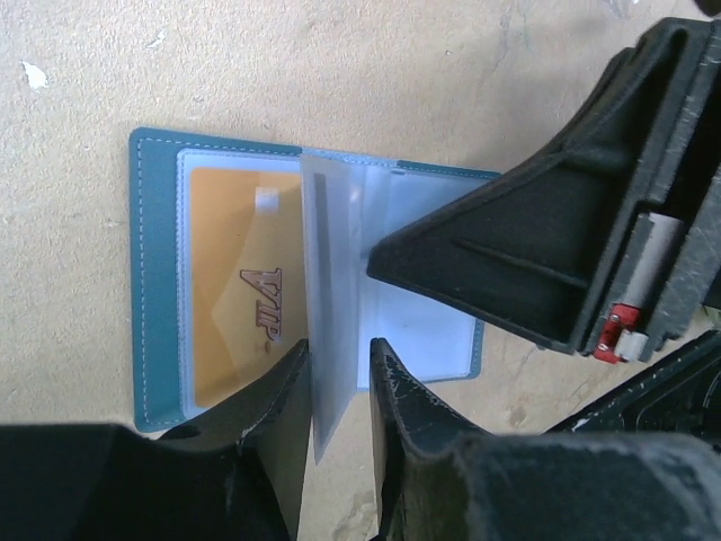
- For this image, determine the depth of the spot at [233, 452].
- 5.5 cm
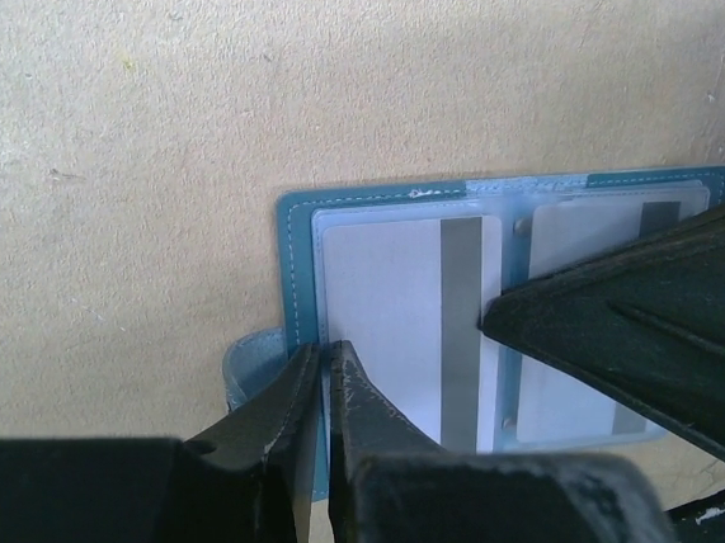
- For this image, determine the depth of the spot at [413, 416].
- 16.7 cm
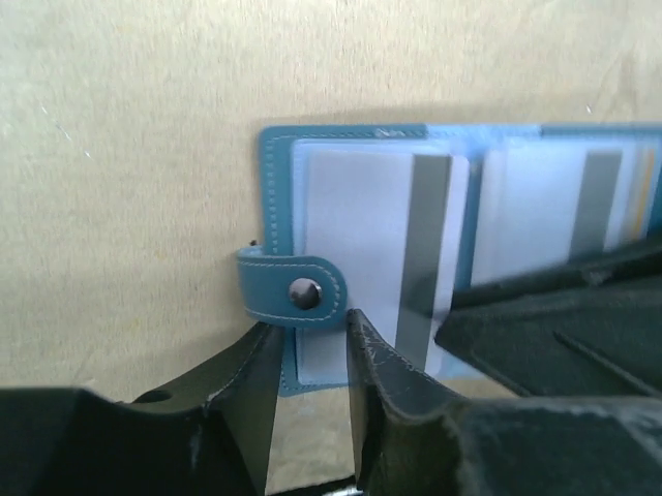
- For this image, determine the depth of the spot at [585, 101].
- 18.9 cm
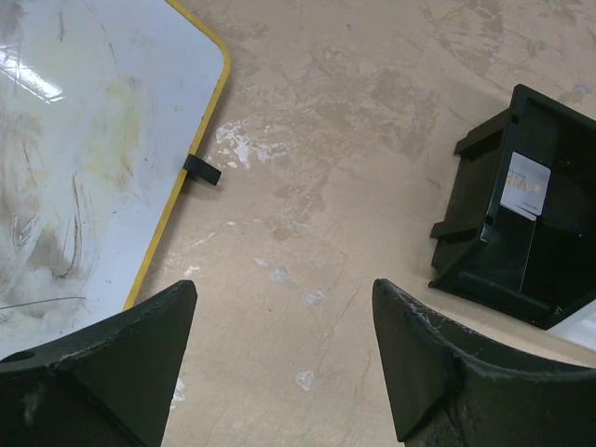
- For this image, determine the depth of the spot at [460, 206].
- 32.9 cm
